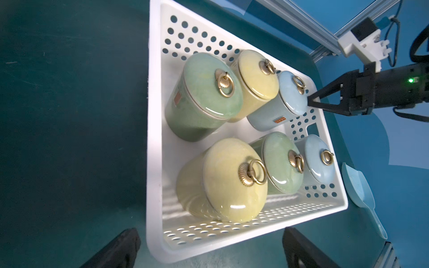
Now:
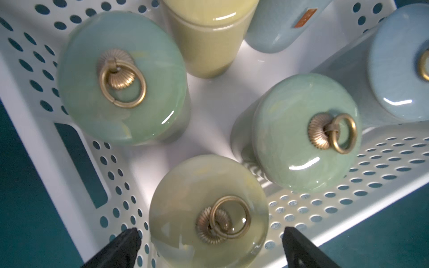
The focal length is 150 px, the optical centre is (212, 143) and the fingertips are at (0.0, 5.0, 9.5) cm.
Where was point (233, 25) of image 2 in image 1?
[259, 99]
